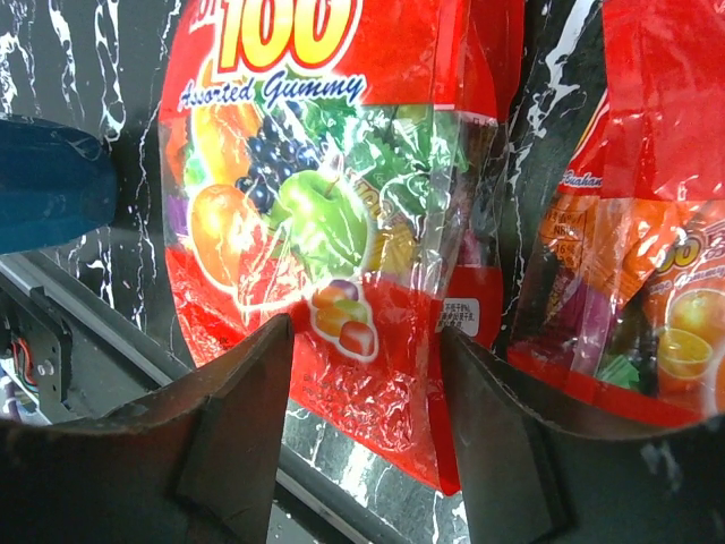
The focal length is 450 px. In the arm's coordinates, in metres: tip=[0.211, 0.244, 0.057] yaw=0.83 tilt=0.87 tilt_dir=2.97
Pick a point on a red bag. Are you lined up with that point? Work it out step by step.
Red bag: at (325, 127)
Where the gripper would land if lowered straight down: (361, 334)
Gap right in the picture ≈ 0.001 m
Gap up in the picture ≈ 0.064 m
Picture right, in the arm's axes = (cos(yaw), sin(yaw)) = (cos(0.83), sin(0.83)) = (0.675, 0.738)
Picture up, in the arm's axes = (-sin(yaw), cos(yaw)) = (-0.738, 0.675)
Move = gap right * picture right + gap up * picture up = 0.001 * (0.675, 0.738) + 0.064 * (-0.738, 0.675) = (-0.047, 0.044) m
Target = tip + move = (0.211, 0.244) + (-0.047, 0.044) = (0.164, 0.288) m
Length of the move = sqrt((-0.047)^2 + 0.044^2) = 0.064 m
Lined up (within 0.02 m)? 0.064 >= 0.02, so no
